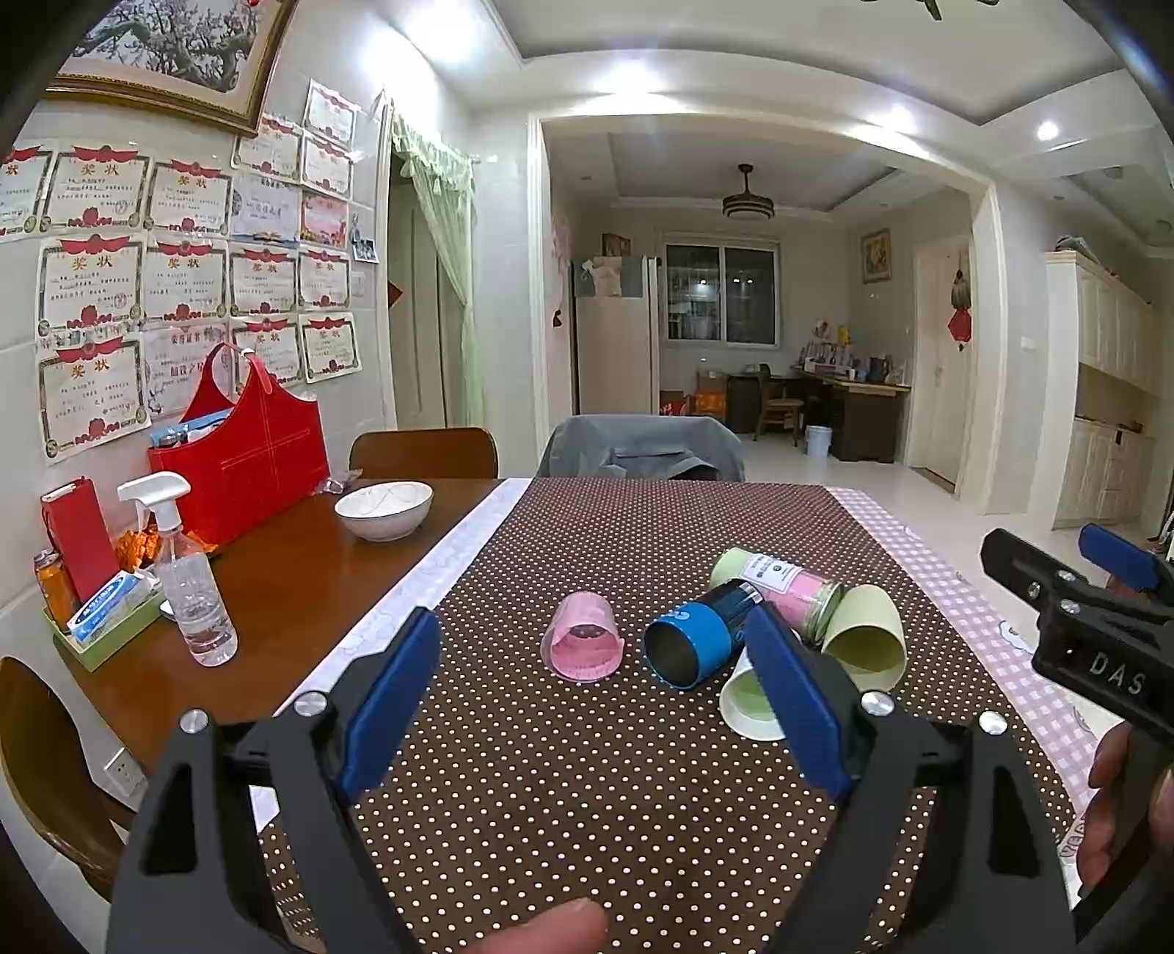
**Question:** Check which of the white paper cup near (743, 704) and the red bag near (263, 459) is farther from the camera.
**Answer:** red bag

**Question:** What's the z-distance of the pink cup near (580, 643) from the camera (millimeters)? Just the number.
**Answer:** 387

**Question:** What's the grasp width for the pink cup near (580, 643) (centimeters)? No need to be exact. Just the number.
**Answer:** 7

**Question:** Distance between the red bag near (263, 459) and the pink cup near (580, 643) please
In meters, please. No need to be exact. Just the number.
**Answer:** 0.77

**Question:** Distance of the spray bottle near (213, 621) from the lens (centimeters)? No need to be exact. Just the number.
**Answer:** 35

